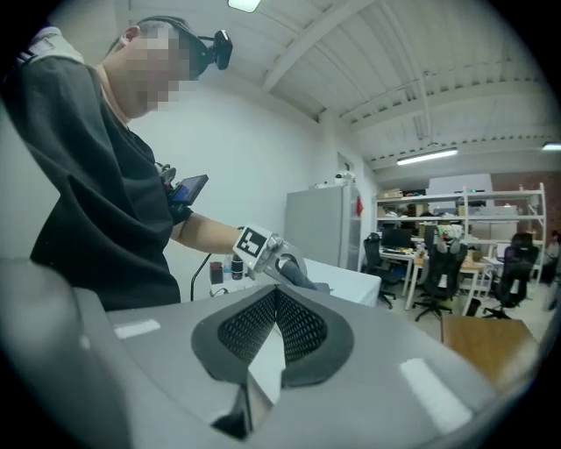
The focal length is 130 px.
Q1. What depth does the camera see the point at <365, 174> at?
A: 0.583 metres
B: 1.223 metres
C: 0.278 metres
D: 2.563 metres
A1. D

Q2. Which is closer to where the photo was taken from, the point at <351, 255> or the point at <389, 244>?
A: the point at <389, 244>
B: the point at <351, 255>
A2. B

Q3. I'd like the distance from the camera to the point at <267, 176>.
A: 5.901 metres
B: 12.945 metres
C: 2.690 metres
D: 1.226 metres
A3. D

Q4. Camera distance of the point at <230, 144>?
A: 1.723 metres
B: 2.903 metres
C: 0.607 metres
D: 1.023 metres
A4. D

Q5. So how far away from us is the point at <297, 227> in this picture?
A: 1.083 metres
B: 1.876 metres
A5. A

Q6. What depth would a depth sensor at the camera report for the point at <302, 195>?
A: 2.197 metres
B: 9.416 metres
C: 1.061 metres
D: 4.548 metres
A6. C

